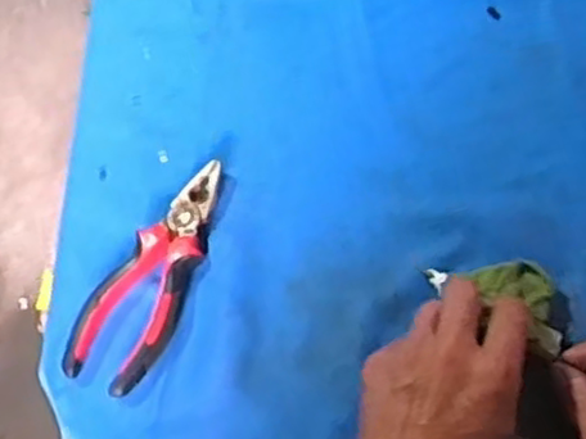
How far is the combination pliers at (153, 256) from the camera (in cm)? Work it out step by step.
Edges: (195, 173), (76, 375)
Real size across the view ≈ 15.2 cm
Size in pixels = √((195 − 76)² + (375 − 173)²) = 234 px
Focal length ≈ 840 px
Distance = focal length × real size ÷ size in pixels = 840 × 15.2 ÷ 234 = 54.6 cm
